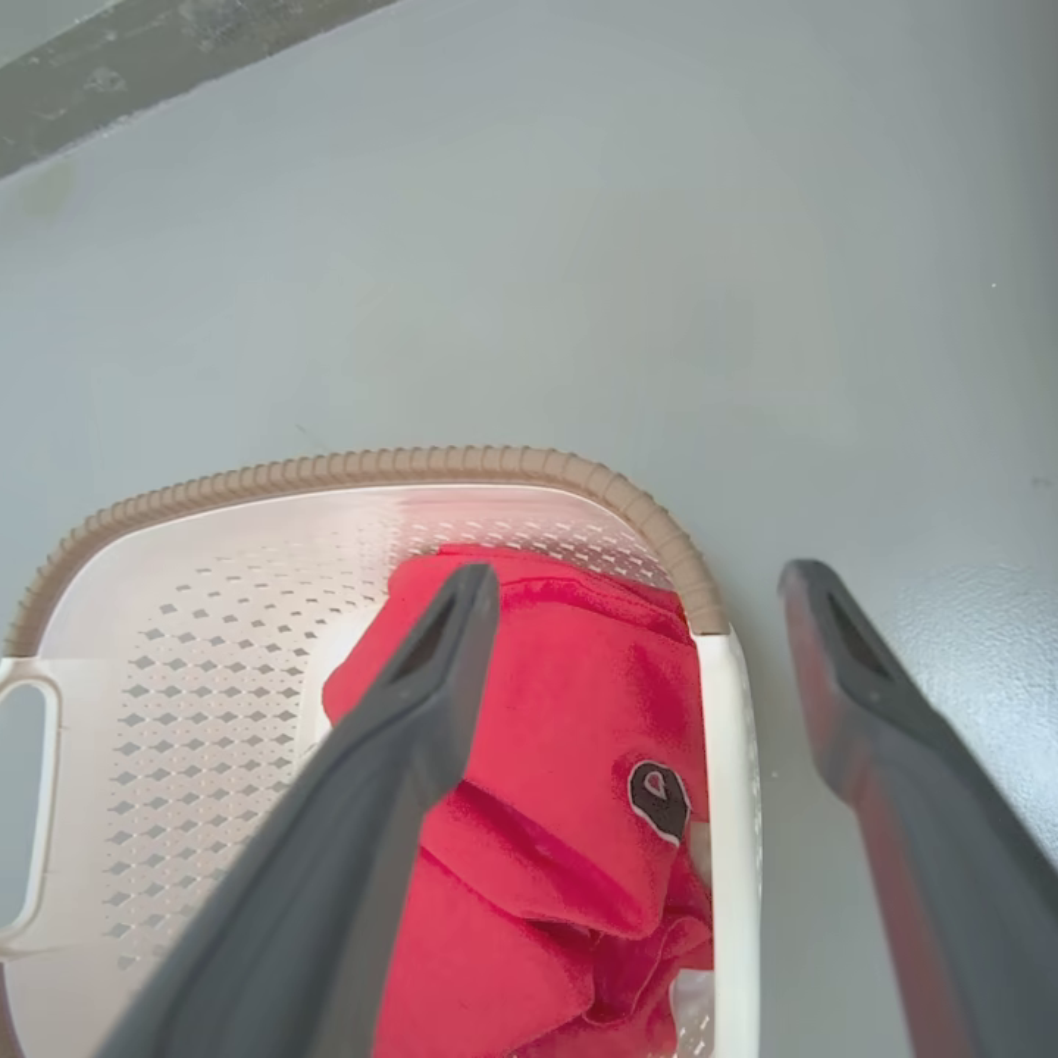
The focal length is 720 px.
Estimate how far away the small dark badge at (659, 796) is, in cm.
23.0
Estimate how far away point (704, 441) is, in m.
0.334
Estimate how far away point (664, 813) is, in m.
0.232
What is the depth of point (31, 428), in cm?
54.7
